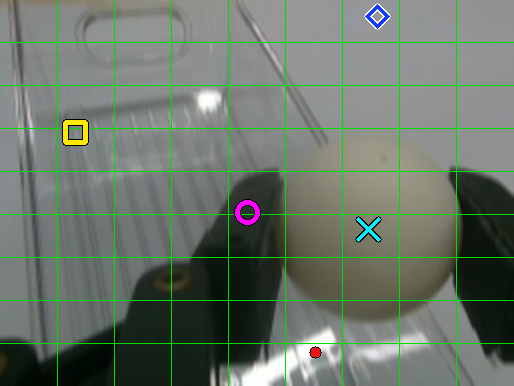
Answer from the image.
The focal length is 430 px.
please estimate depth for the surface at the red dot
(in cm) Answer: 18 cm.
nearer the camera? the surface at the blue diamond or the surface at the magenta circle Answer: The surface at the magenta circle.
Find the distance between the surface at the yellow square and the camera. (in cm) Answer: 25 cm.
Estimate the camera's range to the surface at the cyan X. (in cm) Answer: 6 cm.
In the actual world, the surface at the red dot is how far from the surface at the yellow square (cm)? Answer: 17 cm.
